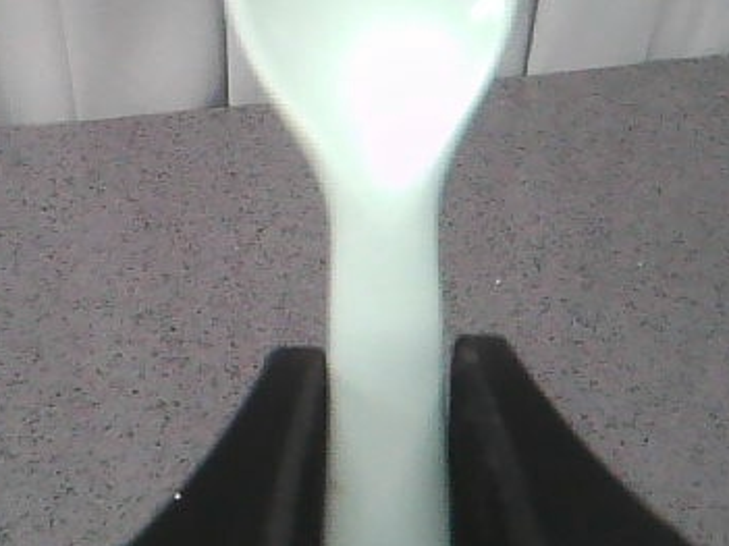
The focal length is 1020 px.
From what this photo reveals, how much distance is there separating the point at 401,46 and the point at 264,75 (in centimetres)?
2.0

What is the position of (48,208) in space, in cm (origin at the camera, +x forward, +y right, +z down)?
(65.0, -19.8, -4.1)

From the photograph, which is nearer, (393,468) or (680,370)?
(393,468)

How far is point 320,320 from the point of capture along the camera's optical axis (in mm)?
597

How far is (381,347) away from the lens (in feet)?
0.361

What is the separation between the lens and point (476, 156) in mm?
697

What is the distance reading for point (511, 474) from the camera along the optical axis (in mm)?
90

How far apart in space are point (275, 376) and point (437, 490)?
0.024m

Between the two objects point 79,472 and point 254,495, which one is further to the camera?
point 79,472

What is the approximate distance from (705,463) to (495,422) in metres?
0.480

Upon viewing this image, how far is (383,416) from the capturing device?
0.358 ft

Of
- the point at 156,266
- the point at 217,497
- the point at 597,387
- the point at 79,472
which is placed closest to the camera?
the point at 217,497

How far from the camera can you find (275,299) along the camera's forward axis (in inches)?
23.90

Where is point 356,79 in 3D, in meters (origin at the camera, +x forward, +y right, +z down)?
(0.135, -0.001, -0.026)

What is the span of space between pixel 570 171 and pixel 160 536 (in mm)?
638

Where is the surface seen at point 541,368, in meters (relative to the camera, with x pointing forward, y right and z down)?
(0.580, 0.099, 0.053)

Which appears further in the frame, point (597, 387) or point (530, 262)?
point (530, 262)

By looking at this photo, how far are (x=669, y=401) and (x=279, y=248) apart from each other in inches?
9.60

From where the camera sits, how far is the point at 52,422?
1.787 ft

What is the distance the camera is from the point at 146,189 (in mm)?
665

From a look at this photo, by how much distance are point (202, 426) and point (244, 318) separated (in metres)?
0.074

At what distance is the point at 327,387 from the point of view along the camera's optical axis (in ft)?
0.368

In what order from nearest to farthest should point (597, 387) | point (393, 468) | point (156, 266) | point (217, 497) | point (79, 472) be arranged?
point (217, 497)
point (393, 468)
point (79, 472)
point (597, 387)
point (156, 266)
